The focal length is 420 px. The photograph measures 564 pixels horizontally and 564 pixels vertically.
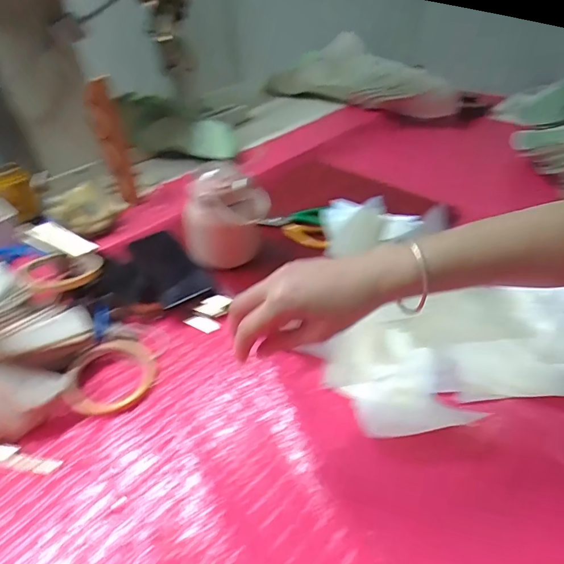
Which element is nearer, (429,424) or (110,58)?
(429,424)

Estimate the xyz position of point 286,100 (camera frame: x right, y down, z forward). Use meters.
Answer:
(0.012, -0.493, 1.152)

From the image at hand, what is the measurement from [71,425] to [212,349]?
16.9cm

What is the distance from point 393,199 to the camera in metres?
0.765

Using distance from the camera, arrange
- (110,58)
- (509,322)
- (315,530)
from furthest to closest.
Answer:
(110,58) > (509,322) > (315,530)

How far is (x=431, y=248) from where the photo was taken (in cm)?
31.7

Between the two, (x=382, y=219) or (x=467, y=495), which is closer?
(x=467, y=495)

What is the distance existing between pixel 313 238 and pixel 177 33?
2.161 feet

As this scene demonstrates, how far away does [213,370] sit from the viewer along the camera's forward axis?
0.492 m

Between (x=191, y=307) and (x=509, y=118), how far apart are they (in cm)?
90.2

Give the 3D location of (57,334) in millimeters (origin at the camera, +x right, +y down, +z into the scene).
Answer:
(-256, 60, 485)

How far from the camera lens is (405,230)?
23.42 inches

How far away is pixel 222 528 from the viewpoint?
353 mm

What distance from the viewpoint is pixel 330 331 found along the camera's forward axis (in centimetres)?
31.4

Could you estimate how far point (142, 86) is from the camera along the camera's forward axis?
105.8 centimetres

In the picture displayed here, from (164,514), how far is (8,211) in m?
0.494

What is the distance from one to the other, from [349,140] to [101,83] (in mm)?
483

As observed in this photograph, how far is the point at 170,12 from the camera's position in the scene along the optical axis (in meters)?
0.936

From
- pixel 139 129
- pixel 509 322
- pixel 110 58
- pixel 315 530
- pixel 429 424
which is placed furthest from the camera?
pixel 110 58

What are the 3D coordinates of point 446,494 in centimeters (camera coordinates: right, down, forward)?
(13.9, 17.9, 35.7)

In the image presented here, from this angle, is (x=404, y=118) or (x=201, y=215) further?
(x=404, y=118)

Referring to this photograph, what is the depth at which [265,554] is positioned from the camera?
0.338 metres

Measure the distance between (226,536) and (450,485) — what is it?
192mm
